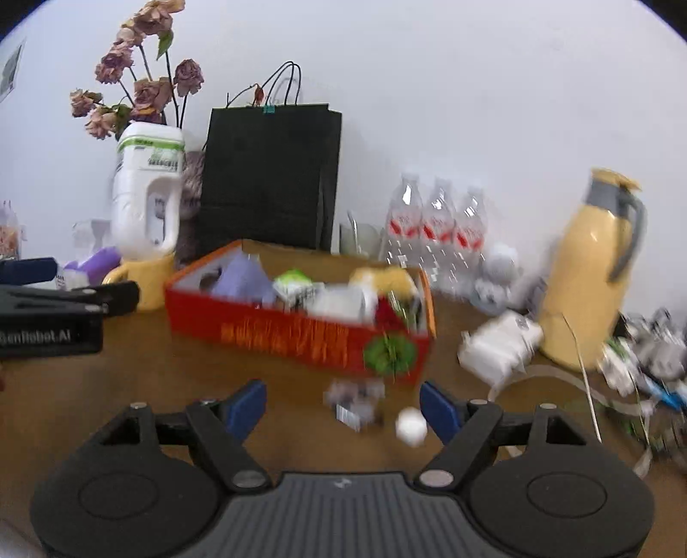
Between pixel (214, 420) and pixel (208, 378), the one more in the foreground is pixel (214, 420).
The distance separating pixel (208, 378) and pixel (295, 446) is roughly 0.131 m.
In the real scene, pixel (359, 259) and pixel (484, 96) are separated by 0.410 m, point to point.
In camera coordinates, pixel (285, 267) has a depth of 0.560 m.
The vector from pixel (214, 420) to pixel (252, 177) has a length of 0.545 m.
